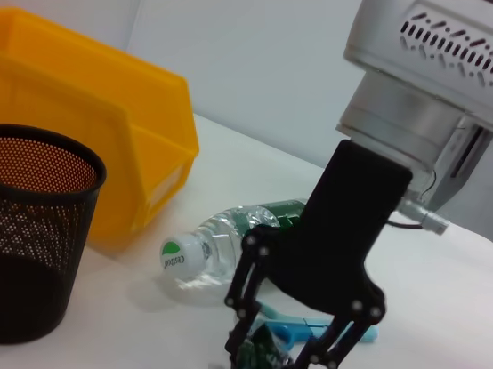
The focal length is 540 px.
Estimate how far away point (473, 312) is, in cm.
54.1
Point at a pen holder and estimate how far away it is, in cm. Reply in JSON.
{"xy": [12, 237], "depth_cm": 28.8}
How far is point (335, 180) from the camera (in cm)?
26.8
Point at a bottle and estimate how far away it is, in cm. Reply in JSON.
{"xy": [226, 237], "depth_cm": 41.4}
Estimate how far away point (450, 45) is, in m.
0.234
